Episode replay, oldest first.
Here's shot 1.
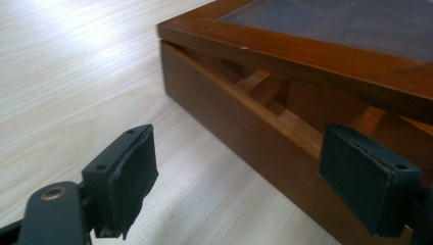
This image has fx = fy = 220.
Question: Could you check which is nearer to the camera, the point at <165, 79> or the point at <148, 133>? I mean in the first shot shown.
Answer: point at <148, 133>

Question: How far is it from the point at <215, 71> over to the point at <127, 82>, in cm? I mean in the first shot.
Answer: 9.4

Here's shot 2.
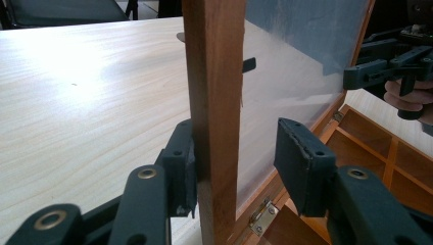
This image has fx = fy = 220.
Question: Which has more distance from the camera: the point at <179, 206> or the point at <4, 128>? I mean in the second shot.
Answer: point at <4, 128>

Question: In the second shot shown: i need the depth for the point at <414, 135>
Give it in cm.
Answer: 39.0

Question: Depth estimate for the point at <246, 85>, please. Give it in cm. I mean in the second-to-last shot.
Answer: 13.2

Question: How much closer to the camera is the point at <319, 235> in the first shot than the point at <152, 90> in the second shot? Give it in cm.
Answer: 14.0

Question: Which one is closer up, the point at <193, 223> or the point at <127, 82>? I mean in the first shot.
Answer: point at <193, 223>

